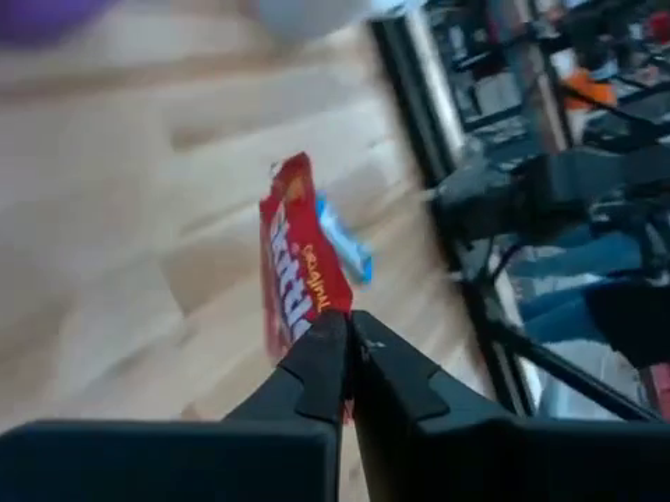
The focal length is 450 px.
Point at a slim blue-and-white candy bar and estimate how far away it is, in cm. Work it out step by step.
Pixel: (355, 255)
Edges: (318, 193), (370, 280)
Apparent size = sqrt((370 - 318)^2 + (280 - 193)^2) = 101 px
True size ≈ 9.3 cm
Distance from the camera = focal length * true size / apparent size = 450 * 9.3 / 101 = 41.4 cm
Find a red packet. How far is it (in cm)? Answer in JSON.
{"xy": [306, 286], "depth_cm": 12.6}
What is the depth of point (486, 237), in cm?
53.6
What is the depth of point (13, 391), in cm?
19.3
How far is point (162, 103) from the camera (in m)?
0.279
